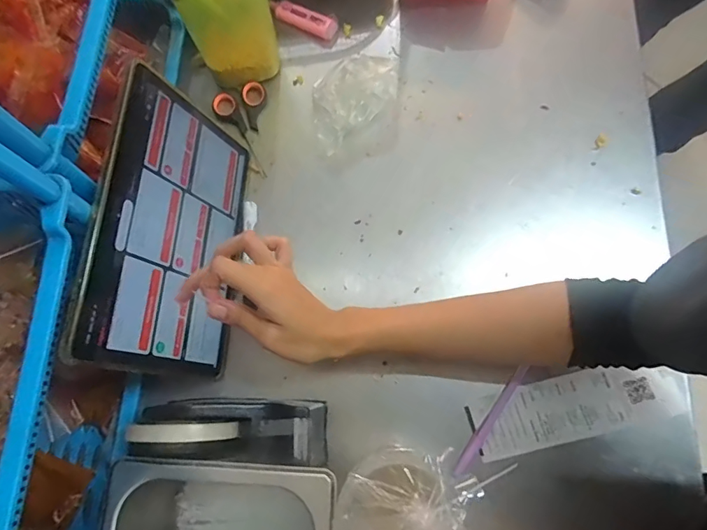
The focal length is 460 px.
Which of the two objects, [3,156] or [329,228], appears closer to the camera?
[3,156]

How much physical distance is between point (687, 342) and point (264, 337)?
296 mm

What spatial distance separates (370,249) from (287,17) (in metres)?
0.320

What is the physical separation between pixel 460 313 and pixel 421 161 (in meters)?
0.193

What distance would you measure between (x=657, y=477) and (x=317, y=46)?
1.865ft

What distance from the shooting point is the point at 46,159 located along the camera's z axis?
12.44 inches

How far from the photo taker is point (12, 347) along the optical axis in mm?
318

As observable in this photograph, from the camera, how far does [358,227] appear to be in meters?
0.499

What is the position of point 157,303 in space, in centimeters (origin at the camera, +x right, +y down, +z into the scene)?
(-16.9, 3.3, 38.8)

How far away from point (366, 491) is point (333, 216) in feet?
0.921

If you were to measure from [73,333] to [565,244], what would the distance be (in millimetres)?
450

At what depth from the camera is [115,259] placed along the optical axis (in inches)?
13.86

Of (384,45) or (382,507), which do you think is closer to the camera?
(382,507)

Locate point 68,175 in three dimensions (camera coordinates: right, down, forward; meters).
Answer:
(-0.217, -0.068, 0.339)

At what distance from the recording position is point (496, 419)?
1.440 feet

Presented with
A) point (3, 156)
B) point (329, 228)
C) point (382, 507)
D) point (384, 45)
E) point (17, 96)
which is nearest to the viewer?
point (3, 156)

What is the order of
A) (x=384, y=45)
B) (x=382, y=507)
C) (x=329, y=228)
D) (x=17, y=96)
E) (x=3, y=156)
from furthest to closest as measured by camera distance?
(x=384, y=45), (x=329, y=228), (x=17, y=96), (x=382, y=507), (x=3, y=156)

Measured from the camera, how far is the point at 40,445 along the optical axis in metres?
0.435

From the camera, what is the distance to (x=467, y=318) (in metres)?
0.395

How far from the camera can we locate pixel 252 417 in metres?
0.394

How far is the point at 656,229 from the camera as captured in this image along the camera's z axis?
473 millimetres

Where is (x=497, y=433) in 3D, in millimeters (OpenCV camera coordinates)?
(133, 156, 434)

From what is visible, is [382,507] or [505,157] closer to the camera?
[382,507]
